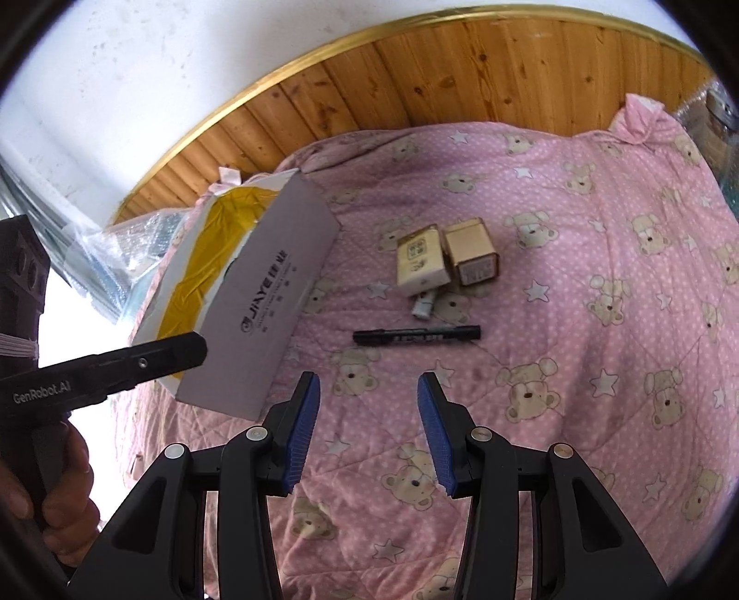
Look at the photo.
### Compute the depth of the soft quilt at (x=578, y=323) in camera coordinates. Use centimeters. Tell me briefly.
Close to 21.5 cm.

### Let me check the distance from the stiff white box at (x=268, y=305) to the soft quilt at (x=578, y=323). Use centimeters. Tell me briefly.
Approximately 33.3 cm.

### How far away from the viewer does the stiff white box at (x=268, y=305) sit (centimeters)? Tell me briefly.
32.1 cm or so.

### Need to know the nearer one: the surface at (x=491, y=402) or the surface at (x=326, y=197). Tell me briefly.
The surface at (x=491, y=402) is nearer.

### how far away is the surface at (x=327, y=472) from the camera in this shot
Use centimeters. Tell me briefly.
25.0 cm or so.

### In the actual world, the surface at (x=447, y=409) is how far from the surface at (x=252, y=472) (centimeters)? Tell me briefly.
Roughly 6.6 cm.

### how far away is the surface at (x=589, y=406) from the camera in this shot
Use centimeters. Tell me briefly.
Its depth is about 17.8 cm.

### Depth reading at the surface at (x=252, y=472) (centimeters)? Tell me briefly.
Its depth is about 6.1 cm.

